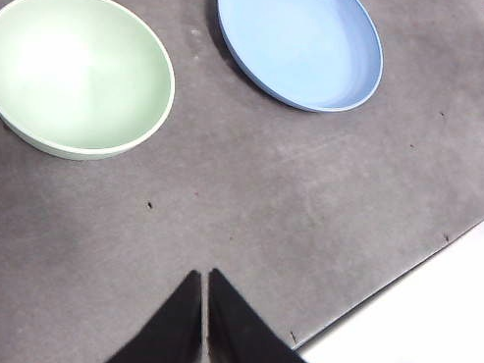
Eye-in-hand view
Verify: TCP axis passes within 4.4 centimetres of the green bowl at x=77, y=75.
nope
Do you know how far the fingertips are from the blue plate at x=299, y=33? [centimeters]
43.1 centimetres
How far does the arm still need to advance before the fingertips are even with the green bowl at x=77, y=75? [centimeters]
26.9 centimetres
